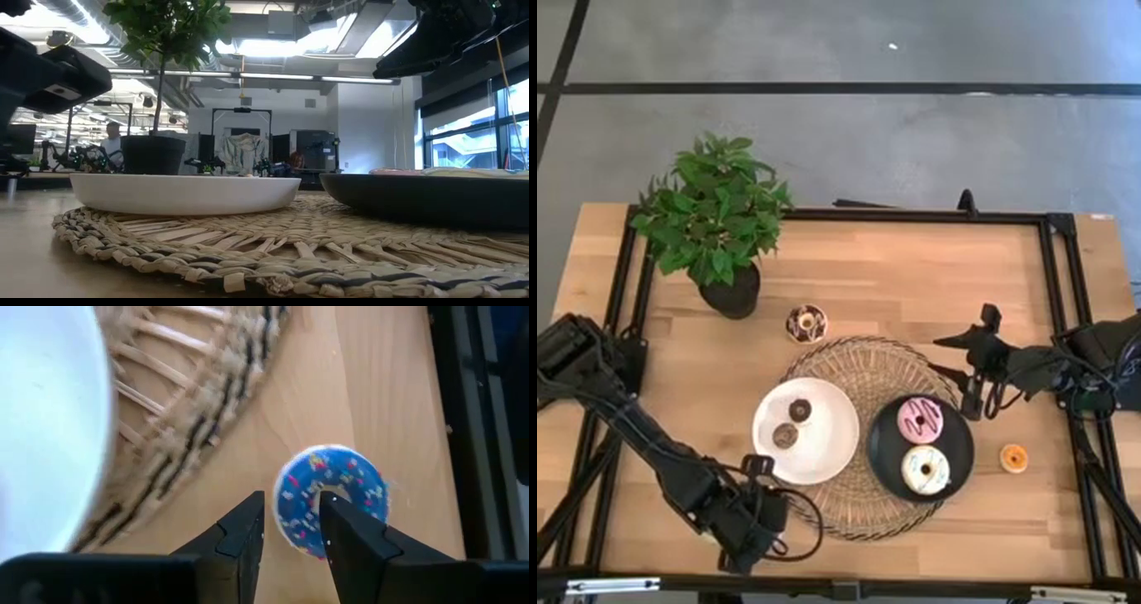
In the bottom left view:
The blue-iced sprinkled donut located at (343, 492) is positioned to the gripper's right.
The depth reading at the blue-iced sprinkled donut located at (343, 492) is 10.6 cm.
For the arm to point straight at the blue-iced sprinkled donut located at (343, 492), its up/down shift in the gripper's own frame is 0.6 cm up.
